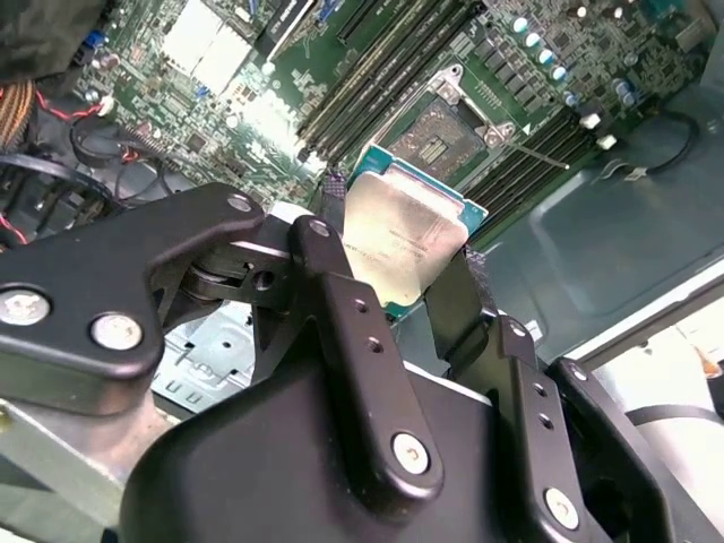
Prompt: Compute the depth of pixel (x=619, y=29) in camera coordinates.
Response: About 27.7 centimeters.

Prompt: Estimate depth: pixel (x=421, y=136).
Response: It's roughly 31.6 centimeters from the lens.

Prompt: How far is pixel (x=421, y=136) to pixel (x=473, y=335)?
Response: 22.0 centimeters or so.

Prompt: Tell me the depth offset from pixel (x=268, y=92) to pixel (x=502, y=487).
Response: Estimated -23.4 centimeters.

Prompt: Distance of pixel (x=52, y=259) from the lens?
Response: The depth is 6.5 centimeters.

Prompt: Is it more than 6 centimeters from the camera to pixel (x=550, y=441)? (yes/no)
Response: Yes.

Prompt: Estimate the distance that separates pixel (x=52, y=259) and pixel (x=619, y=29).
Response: They're about 33.1 centimeters apart.

